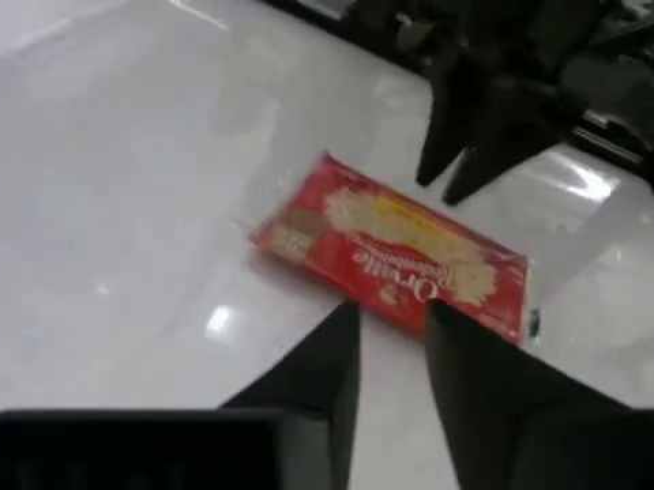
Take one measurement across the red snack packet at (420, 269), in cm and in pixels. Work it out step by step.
Real span ≈ 15.4 cm
Edge pixels: (289, 201), (521, 322)
Span in pixels = √((521 − 289)² + (322 − 201)²) = 262 px
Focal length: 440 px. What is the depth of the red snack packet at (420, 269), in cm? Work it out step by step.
Depth = focal length × real span ÷ span in pixels = 440 × 15.4 ÷ 262 = 25.9 cm
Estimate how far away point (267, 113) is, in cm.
33.0
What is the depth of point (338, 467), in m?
0.068
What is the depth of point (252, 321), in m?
0.215
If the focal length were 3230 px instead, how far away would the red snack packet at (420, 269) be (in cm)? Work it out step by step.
Depth = focal length × real span ÷ span in pixels = 3230 × 15.4 ÷ 262 = 189.9 cm
